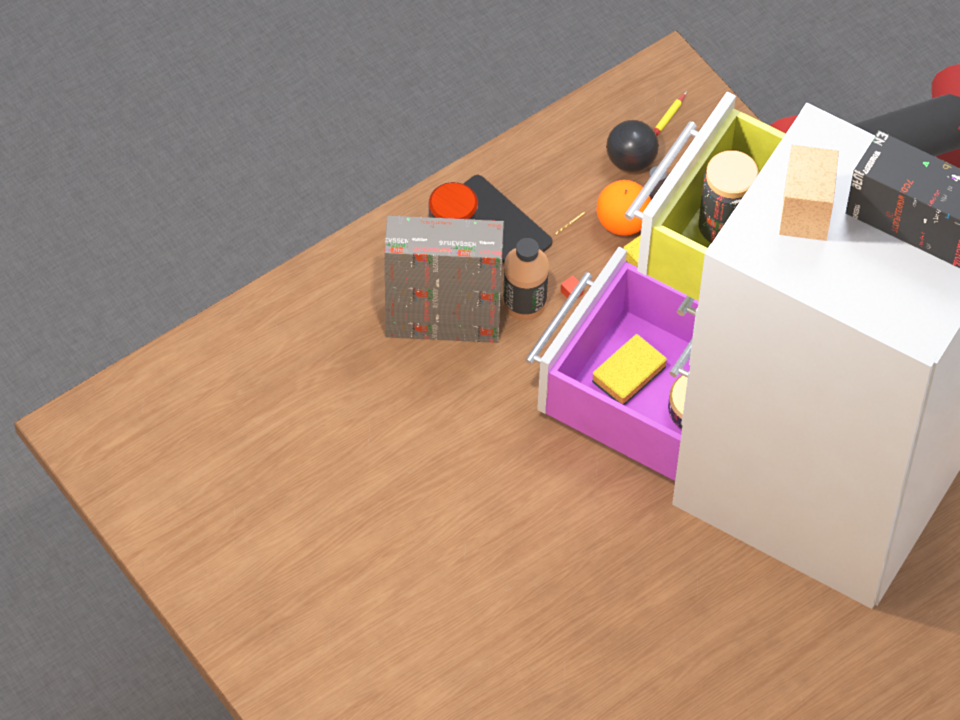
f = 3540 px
Tell me how far into the scene the jar @ (x=724, y=190) sits, measured from the camera. Give it in m.
About 4.20 metres.

How far apart, point to point, are the pen @ (x=669, y=114) and the box @ (x=443, y=278) in m?
About 0.51 metres.

Report the depth value at the pen @ (x=669, y=114). Give it in m.
About 4.95 metres.

